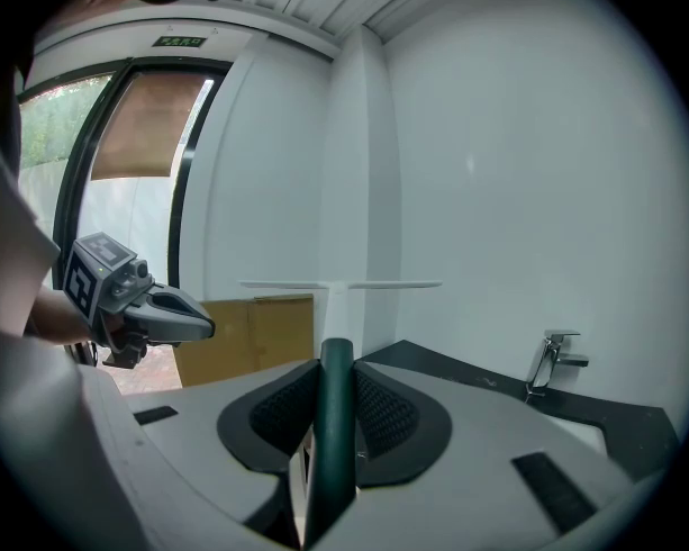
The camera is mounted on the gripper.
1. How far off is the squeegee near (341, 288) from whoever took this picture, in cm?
15.0 cm
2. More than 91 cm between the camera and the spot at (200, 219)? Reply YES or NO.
NO
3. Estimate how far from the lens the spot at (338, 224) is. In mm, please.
684 mm
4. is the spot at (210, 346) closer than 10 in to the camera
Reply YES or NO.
NO
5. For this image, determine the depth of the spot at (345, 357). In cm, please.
10.0 cm
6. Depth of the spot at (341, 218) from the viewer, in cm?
67.1 cm
